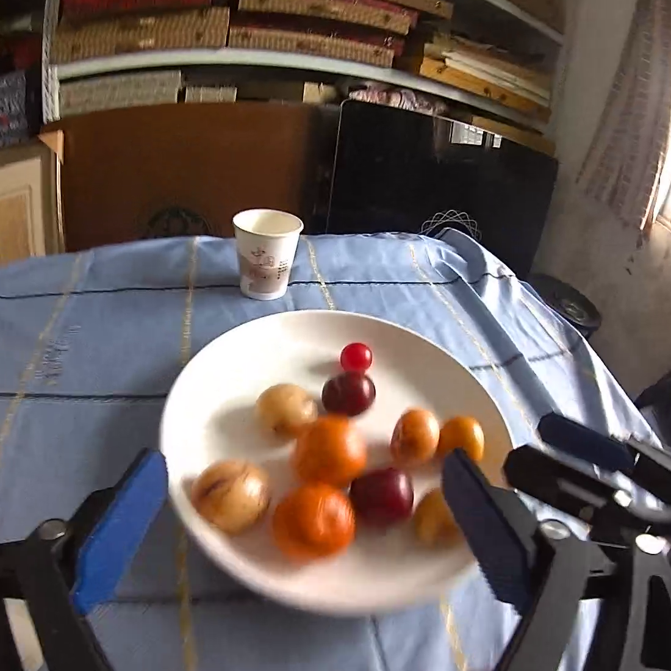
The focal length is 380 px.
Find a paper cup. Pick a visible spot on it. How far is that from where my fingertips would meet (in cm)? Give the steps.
Where the fingertips would meet: at (302, 450), depth ≈ 13.1 cm
Paper cup: at (272, 241), depth ≈ 35.8 cm
Forward = object depth − fingertip depth = 35.8 − 13.1 = 22.7 cm
Right of the fingertips ≈ -3.0 cm
Down from the fingertips ≈ -14.5 cm
Straight-line distance = √(forward² + right² + down²) = √(22.7² + (-3.0)² + (-14.5)²) = 27.1 cm
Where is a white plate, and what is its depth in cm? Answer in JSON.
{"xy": [384, 571], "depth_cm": 19.4}
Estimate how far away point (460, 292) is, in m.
0.479
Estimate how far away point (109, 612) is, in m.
0.160
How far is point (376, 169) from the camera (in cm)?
107.3
